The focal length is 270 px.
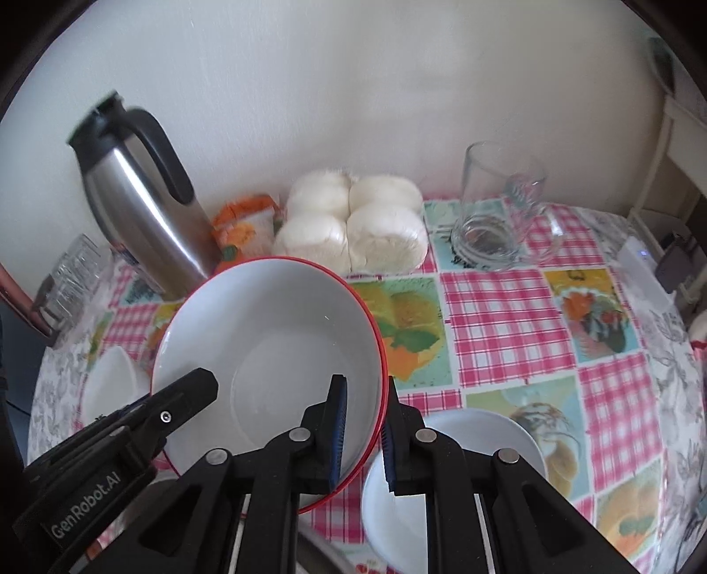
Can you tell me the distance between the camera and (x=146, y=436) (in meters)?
0.07

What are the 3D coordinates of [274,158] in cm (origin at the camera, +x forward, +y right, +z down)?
(33.0, -12.0, -21.8)

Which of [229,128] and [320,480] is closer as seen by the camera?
[320,480]

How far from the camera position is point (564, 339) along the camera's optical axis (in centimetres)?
20.9

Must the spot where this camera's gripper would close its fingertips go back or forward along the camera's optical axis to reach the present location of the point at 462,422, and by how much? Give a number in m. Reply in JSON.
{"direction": "forward", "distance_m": 0.020}

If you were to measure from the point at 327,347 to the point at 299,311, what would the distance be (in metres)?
0.02

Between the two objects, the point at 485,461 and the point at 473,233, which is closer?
the point at 485,461

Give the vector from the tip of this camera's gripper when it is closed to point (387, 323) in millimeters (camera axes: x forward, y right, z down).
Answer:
(118, 25, -25)

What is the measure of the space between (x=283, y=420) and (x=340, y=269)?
0.516 feet

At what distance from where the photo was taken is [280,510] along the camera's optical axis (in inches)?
1.91

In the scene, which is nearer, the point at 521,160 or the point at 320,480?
the point at 320,480

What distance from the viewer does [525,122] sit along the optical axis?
257mm

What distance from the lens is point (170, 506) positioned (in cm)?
4.1

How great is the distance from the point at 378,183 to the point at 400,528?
293mm

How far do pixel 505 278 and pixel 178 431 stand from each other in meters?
0.31

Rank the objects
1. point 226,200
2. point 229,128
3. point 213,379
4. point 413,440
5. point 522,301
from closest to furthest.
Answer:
point 413,440, point 213,379, point 522,301, point 229,128, point 226,200

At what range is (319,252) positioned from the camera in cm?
23.7

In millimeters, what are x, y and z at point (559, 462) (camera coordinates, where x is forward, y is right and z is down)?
(155, 169, 127)

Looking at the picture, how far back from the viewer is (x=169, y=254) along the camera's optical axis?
263 mm

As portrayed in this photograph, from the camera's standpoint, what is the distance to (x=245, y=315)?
143mm

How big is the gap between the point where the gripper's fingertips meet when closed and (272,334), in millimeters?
61

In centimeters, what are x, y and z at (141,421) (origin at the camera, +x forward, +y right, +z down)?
(7.5, -8.5, 4.4)

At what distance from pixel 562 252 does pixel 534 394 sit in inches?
7.66

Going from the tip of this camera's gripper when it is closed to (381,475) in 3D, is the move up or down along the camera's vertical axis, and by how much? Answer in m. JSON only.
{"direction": "down", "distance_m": 0.061}

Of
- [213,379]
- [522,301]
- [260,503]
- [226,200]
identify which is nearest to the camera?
[260,503]

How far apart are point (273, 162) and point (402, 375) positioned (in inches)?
13.07

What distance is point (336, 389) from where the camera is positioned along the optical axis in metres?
0.10
